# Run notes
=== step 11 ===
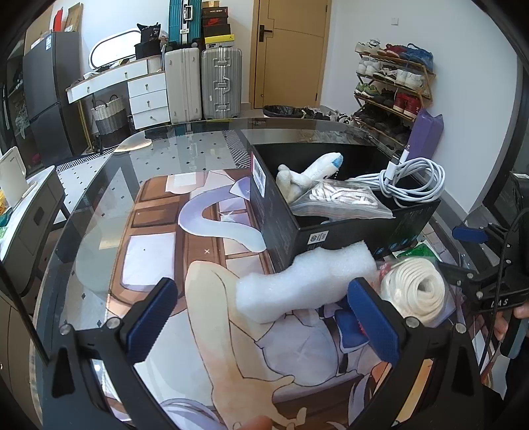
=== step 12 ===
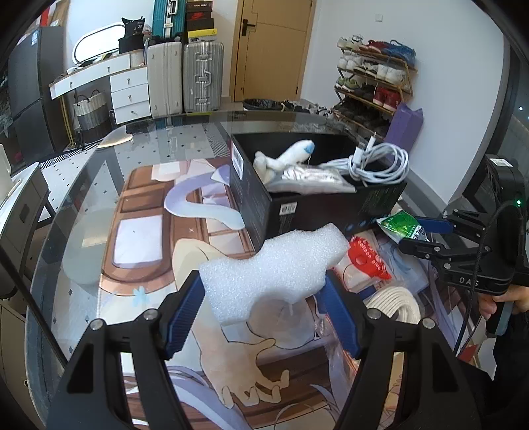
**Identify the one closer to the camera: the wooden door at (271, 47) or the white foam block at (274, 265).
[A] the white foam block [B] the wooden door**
[A]

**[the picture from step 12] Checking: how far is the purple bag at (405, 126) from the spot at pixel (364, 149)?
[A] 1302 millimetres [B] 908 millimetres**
[A]

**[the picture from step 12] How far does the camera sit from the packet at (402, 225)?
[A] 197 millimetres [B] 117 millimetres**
[A]

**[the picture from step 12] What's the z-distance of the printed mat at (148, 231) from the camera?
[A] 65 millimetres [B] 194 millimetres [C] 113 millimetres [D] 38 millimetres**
[B]

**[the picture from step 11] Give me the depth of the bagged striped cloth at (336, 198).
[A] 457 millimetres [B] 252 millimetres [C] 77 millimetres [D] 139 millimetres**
[D]

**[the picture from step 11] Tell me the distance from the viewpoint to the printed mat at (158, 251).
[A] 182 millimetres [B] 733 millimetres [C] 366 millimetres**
[A]

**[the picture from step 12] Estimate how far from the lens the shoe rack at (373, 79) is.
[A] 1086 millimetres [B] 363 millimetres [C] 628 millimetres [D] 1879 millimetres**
[A]

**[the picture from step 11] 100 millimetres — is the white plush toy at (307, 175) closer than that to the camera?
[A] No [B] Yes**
[A]

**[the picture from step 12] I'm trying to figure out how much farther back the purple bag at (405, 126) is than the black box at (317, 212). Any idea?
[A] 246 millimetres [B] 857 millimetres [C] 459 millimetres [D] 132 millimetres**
[B]

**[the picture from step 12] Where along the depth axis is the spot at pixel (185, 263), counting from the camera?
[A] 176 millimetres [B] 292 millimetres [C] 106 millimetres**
[A]

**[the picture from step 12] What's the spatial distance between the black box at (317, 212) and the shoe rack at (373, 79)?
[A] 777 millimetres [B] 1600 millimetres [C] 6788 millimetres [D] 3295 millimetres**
[B]

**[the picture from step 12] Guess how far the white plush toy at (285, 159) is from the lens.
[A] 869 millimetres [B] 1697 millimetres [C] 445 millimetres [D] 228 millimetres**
[D]

